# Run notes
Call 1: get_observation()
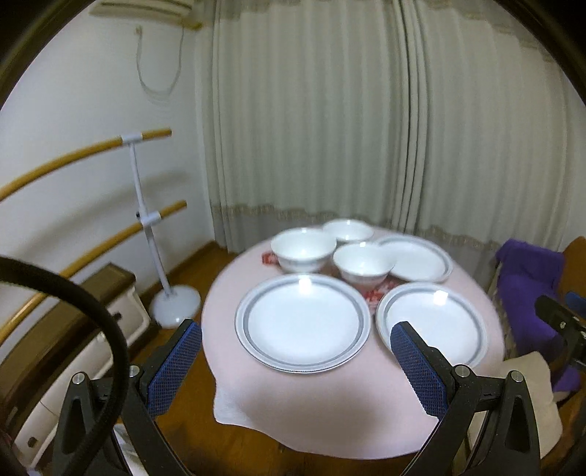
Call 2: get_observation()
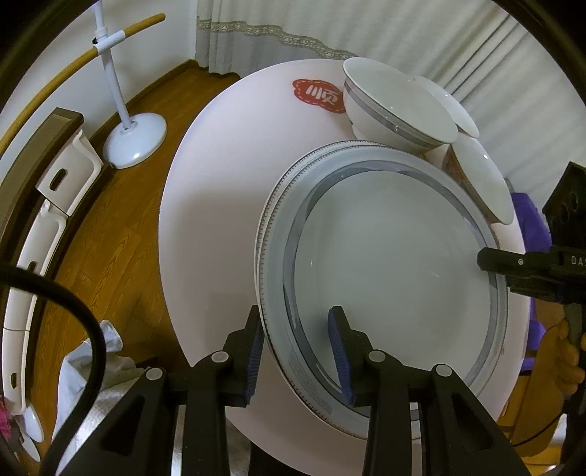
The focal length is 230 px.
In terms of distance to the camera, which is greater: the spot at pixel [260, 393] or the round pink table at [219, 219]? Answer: the round pink table at [219, 219]
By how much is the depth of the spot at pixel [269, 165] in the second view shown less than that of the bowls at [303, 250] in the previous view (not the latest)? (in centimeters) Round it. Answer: 34cm
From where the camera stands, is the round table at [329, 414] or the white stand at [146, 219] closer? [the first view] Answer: the round table
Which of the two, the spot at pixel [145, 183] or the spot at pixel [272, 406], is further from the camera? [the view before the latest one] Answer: the spot at pixel [145, 183]
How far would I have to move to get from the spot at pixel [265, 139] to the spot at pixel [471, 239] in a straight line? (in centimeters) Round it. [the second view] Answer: ~23cm
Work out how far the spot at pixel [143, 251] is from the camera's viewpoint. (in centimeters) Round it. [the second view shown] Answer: ~85cm
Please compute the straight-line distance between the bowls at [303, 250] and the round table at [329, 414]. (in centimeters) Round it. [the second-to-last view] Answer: ~36cm
